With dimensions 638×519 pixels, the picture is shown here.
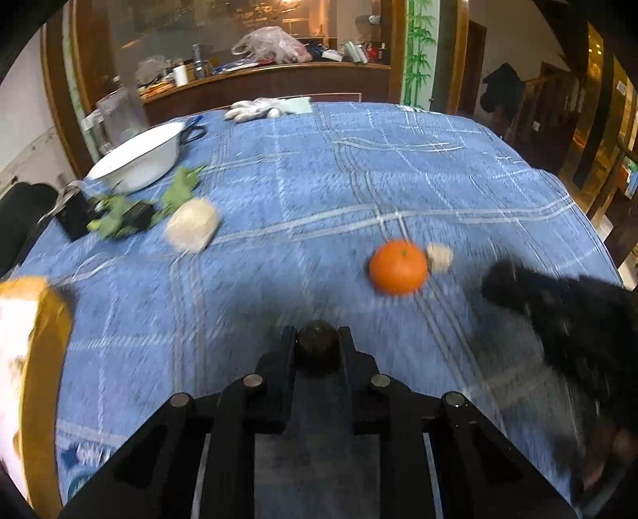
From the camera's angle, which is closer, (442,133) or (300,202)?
(300,202)

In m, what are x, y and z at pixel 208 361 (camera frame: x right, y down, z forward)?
(-0.061, 0.052, 0.122)

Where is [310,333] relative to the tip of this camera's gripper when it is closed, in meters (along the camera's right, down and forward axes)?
(-0.003, -0.005, -0.019)

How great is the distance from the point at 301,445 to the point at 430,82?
117.0 cm

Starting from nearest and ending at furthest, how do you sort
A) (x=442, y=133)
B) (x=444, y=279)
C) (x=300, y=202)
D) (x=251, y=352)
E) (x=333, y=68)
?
1. (x=251, y=352)
2. (x=444, y=279)
3. (x=300, y=202)
4. (x=442, y=133)
5. (x=333, y=68)

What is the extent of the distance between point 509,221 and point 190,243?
0.30 metres

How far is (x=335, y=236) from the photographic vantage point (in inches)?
7.08

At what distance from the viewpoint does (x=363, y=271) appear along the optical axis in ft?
0.52

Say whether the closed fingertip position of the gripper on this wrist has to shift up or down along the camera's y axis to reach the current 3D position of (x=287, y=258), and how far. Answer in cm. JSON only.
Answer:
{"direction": "up", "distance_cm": 4.2}

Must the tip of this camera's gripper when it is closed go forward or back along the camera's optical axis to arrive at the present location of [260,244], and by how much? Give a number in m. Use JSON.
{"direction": "forward", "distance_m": 0.045}

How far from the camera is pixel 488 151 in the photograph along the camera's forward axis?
298mm

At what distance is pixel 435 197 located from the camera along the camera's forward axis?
21.8 cm

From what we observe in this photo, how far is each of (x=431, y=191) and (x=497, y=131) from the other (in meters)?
3.42

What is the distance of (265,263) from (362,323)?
7.5 centimetres

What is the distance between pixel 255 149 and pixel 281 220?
0.522 ft

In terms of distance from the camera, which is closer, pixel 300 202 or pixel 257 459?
pixel 257 459

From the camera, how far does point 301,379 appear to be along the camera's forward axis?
11.7 centimetres

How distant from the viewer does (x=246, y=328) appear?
0.14m

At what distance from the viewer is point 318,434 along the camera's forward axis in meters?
0.10

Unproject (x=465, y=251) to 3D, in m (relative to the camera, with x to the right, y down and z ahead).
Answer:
(0.118, -0.015, 0.170)

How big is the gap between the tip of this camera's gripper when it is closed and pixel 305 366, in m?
0.02

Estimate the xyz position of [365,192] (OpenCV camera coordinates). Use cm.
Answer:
(4.5, -7.2, 21.6)

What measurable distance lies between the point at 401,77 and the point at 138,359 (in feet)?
3.15

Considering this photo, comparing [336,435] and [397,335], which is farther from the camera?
[397,335]

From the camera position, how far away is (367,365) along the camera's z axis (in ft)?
0.28

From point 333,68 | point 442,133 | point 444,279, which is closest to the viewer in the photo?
point 444,279

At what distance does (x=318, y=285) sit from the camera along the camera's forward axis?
0.502 feet
